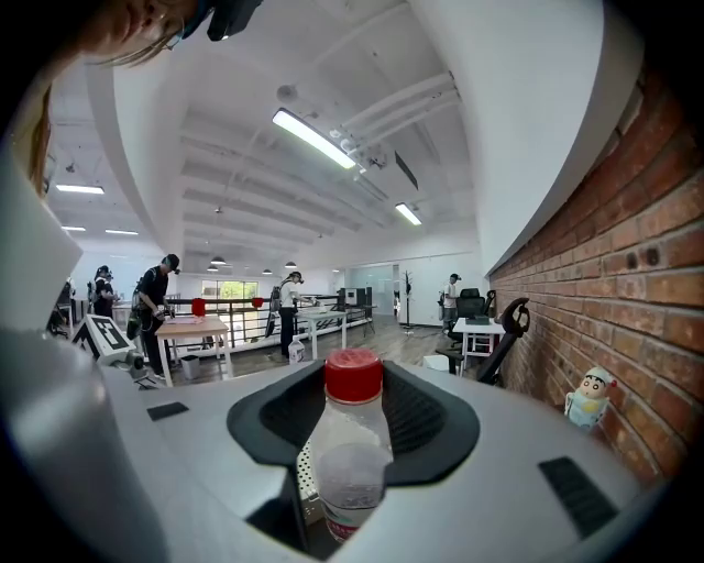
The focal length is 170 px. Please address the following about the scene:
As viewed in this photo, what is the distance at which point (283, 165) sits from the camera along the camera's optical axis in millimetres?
2568

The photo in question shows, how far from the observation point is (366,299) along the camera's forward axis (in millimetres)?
4973

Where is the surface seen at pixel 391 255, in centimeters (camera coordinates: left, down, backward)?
(-123.8, -83.1, -544.8)

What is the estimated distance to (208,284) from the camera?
4972 millimetres

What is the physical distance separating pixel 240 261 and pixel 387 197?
18.355 ft

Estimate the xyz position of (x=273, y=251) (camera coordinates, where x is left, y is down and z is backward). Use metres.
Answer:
(3.136, -1.131, -6.001)

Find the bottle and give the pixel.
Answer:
[350, 379]

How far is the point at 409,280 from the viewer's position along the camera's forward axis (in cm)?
503.1

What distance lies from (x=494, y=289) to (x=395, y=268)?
3.208m

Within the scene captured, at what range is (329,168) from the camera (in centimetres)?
281.2

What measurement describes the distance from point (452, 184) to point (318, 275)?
470.3cm

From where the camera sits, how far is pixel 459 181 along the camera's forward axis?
8.371 feet

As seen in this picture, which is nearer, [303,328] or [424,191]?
[424,191]

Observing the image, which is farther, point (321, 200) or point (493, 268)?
point (321, 200)

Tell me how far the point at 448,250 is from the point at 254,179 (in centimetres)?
524.8

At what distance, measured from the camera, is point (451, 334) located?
2.386 meters

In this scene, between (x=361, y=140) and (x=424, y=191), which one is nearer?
(x=361, y=140)

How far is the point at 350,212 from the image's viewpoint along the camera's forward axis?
16.015 feet
